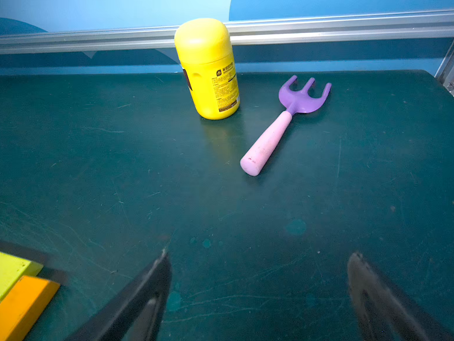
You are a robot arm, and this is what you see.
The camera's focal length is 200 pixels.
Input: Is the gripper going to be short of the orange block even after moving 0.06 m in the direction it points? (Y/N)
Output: N
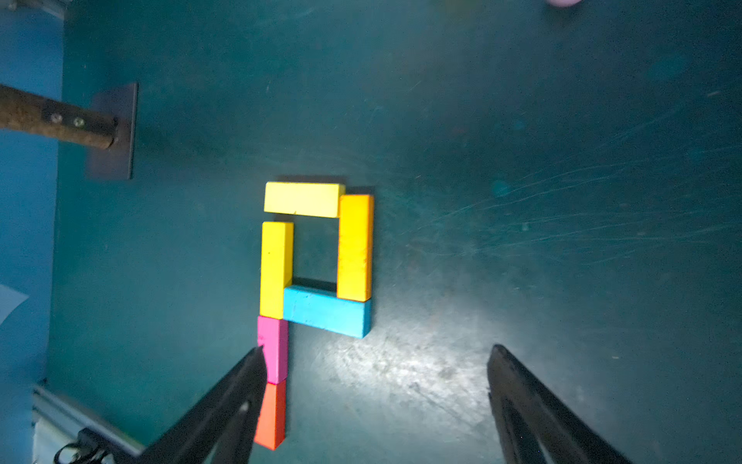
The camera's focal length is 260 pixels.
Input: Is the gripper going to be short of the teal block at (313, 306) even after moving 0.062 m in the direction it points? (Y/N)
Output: Y
